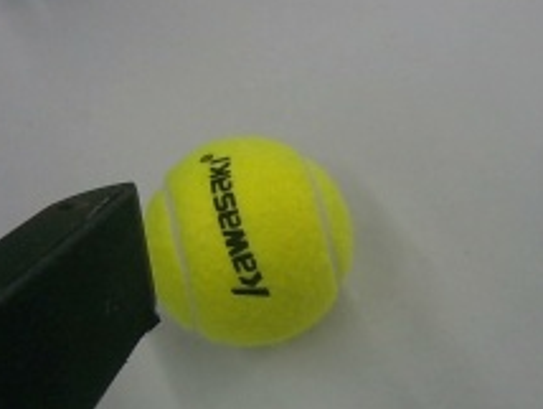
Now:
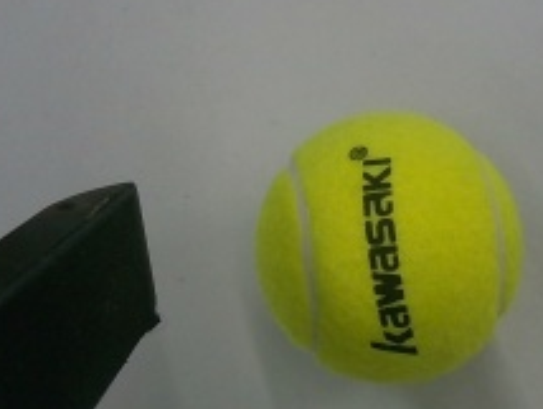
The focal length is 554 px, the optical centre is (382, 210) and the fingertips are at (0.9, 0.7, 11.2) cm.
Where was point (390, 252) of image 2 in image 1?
[233, 214]
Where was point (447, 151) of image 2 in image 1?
[273, 150]
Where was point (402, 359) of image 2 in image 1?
[258, 301]
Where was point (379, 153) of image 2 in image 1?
[221, 155]
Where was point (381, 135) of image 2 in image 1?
[223, 145]
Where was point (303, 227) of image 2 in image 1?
[170, 214]
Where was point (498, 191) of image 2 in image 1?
[318, 175]
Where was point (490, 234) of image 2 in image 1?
[310, 198]
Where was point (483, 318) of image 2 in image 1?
[316, 262]
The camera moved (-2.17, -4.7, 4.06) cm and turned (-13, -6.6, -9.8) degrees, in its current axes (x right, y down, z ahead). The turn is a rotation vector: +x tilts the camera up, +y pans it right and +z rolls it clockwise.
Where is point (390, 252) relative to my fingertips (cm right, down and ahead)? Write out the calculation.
Match in image 1: (233, 214)
Lens distortion: small
With the camera's turn undone = (233, 214) rotated by (13, 6.6, 9.8) degrees = (309, 68)
Shift in y = 68 - 252 = -184 px
Pixels from centre = 68 - 210 = -142 px
Depth = (focal length * move down - pixels from centre * move ahead) / shift = (554 * (-4.7) - (-142) * 4.06) / (-184) = (-2603.8 - (-576.52)) / (-184) = -2027.28 / (-184) = 11.0 cm
Right of the camera = (x - centre x) * depth / focal length = (390 - 382) * 11.0 / 554 = 0.2 cm
Down from the camera = (y - centre y) * depth / focal length = (252 - 210) * 11.0 / 554 = 0.8 cm
From the fingertips = (right, down, depth) - fingertips = (0.2, 0.8, 11.0) - (0.9, 0.7, 11.2) = (-0.7, 0.1, -0.2) cm
If I closed now, would that point be between the fingertips? yes
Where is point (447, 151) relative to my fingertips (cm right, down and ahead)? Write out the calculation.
Match in image 1: (273, 150)
Lens distortion: small
With the camera's turn undone = (273, 150) rotated by (13, 6.6, 9.8) degrees = (357, 6)
Shift in y = 6 - 151 = -145 px
Pixels from centre = 6 - 210 = -204 px
Depth = (focal length * move down - pixels from centre * move ahead) / shift = (554 * (-4.7) - (-204) * 4.06) / (-145) = (-2603.8 - (-828.24)) / (-145) = -1775.56 / (-145) = 12.2 cm
Right of the camera = (x - centre x) * depth / focal length = (447 - 382) * 12.2 / 554 = 1.4 cm
Down from the camera = (y - centre y) * depth / focal length = (151 - 210) * 12.2 / 554 = -1.3 cm
From the fingertips = (right, down, depth) - fingertips = (1.4, -1.3, 12.2) - (0.9, 0.7, 11.2) = (0.5, -2.0, 1.0) cm
If I closed now, would that point be between the fingertips? no
